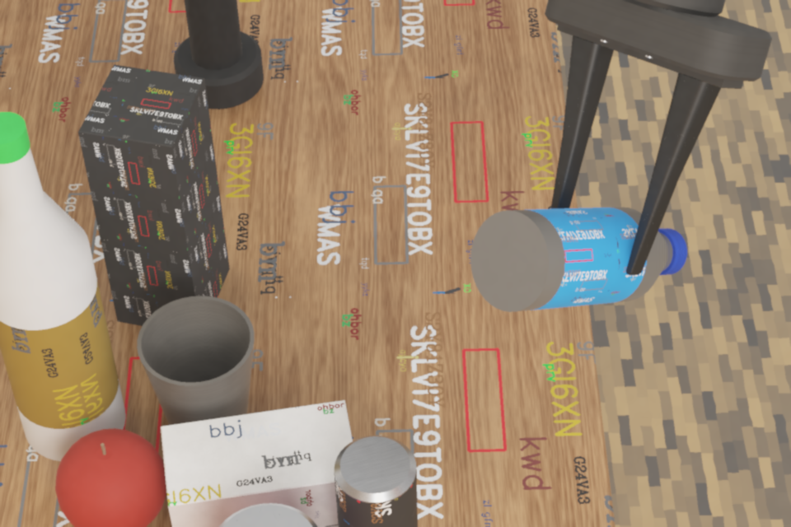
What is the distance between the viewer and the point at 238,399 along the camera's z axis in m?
1.281

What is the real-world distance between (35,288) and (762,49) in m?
0.493

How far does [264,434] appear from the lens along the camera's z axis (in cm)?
123.2

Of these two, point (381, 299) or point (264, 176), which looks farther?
point (264, 176)

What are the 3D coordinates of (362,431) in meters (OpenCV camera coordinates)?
(-0.024, 0.125, 1.319)

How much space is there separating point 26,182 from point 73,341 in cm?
13.6

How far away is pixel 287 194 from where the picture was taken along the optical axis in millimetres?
1488

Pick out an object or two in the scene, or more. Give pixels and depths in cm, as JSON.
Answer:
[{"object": "cup", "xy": [198, 355], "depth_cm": 132.6}, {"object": "box", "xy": [255, 464], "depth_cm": 121.5}]

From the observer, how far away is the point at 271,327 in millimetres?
1390

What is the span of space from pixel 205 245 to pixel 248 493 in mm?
234

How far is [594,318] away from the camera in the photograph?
2333 mm

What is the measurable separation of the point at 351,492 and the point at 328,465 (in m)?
0.093

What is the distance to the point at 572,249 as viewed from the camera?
102.3 cm

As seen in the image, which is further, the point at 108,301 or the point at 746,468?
the point at 746,468

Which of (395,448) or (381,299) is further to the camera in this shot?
(381,299)

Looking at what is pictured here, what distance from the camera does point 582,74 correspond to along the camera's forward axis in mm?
1073

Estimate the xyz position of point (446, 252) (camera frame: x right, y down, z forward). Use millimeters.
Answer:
(42, -9, 1440)

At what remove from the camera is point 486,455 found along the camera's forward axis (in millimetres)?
1302
